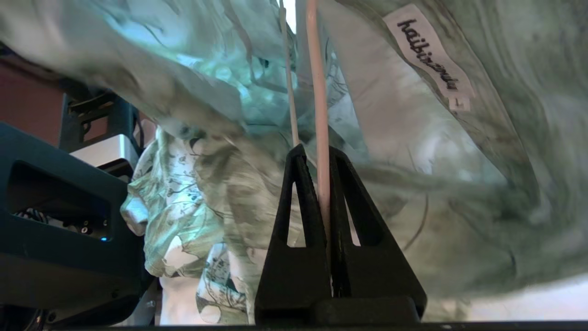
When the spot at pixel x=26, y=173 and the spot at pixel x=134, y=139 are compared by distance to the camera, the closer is the spot at pixel x=26, y=173.
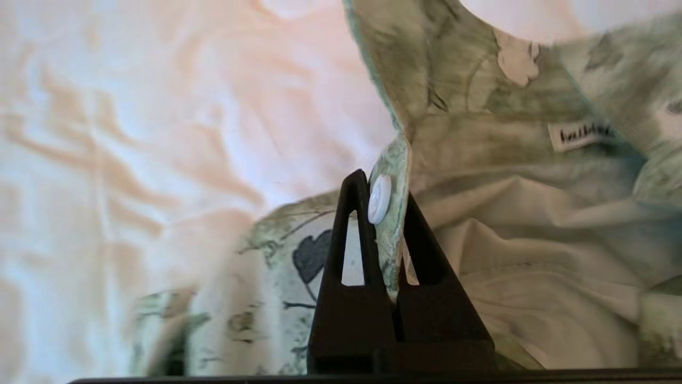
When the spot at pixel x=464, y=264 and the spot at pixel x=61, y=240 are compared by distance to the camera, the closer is the spot at pixel x=464, y=264.
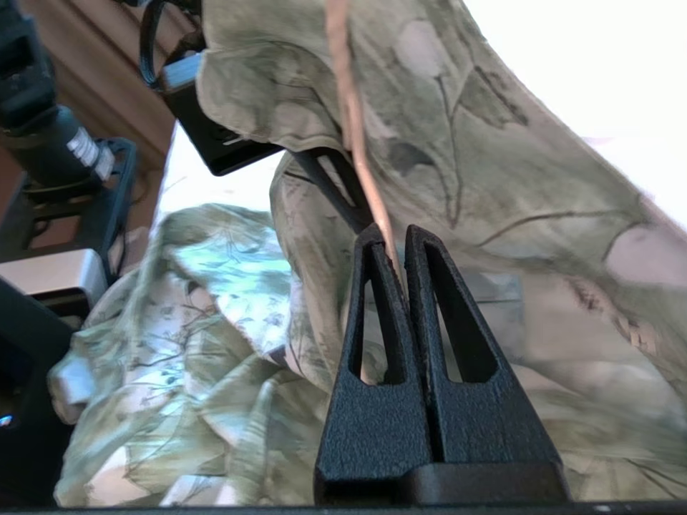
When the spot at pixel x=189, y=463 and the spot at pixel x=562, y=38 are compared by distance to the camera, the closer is the spot at pixel x=189, y=463.
